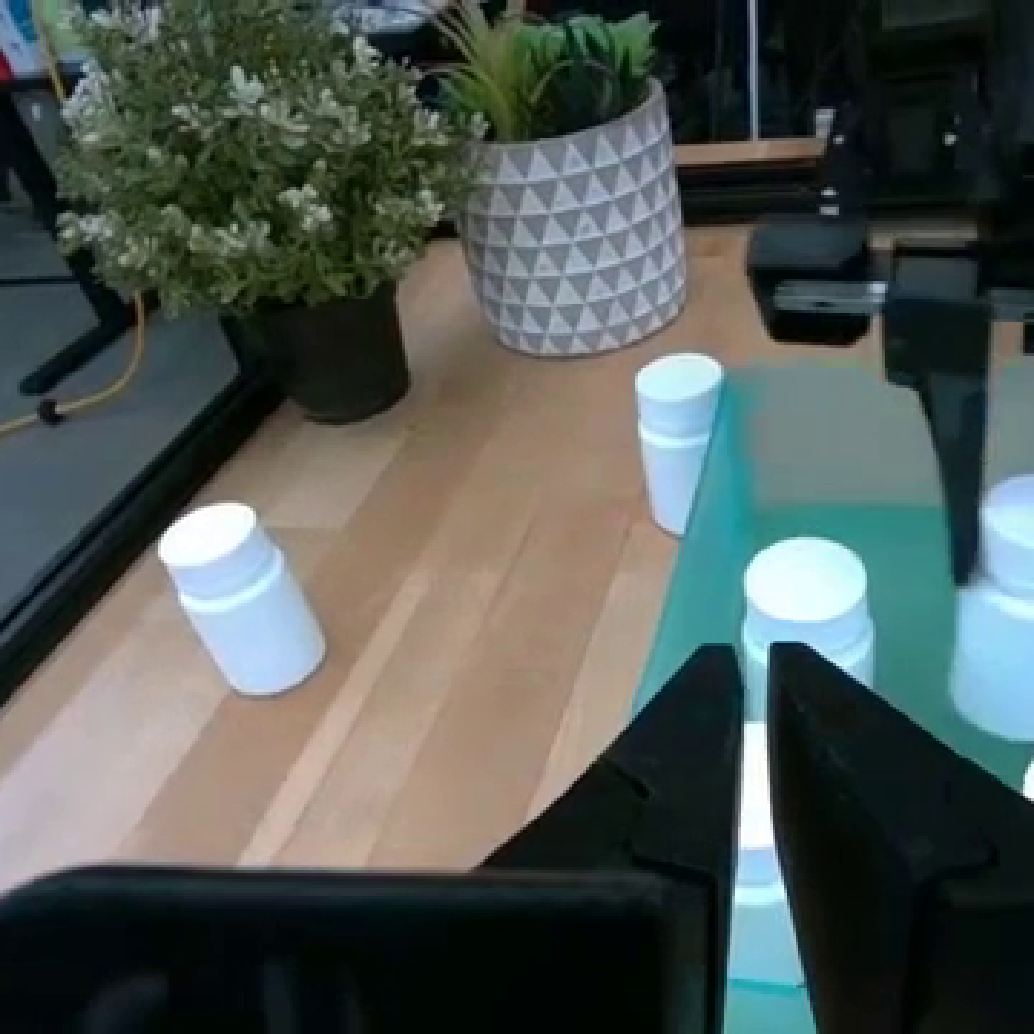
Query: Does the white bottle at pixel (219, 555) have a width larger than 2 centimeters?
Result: Yes
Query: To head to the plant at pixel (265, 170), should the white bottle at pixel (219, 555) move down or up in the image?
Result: Up
